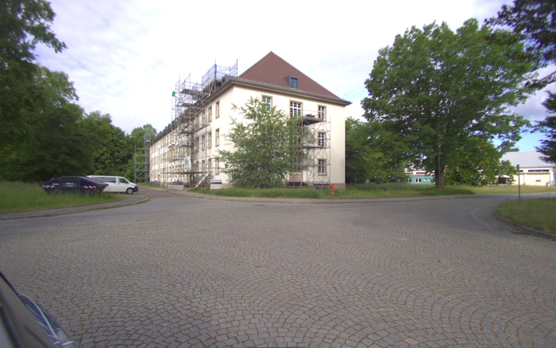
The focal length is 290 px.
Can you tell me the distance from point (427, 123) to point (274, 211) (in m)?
26.9

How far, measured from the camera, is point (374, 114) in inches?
1461

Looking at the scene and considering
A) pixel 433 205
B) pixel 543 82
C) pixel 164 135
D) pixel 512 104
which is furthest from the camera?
pixel 164 135

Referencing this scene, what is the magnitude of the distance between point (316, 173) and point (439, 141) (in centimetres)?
1446

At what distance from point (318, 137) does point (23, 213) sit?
3086cm

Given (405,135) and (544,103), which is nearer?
(544,103)

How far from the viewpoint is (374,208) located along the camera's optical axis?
50.4ft

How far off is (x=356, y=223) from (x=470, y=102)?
26.3 meters

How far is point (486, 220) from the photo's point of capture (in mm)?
11301

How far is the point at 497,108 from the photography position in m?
27.0

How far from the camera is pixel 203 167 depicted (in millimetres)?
41953

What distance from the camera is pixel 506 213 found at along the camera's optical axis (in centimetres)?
1228

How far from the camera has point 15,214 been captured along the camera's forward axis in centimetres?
1301

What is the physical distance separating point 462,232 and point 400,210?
6073 mm

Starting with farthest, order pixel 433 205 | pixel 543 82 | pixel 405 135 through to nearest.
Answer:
pixel 405 135 → pixel 433 205 → pixel 543 82

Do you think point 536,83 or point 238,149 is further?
point 238,149

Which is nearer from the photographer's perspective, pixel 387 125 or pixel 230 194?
pixel 230 194

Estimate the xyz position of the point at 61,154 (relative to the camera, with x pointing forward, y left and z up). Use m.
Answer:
(44.27, 32.50, 2.82)

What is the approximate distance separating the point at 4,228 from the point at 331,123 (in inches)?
1386

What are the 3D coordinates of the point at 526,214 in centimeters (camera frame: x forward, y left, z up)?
(1119, -979, -157)

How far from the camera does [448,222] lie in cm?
1028

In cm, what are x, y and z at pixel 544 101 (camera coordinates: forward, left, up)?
(2095, -1964, 502)

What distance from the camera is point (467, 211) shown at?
14.4 metres
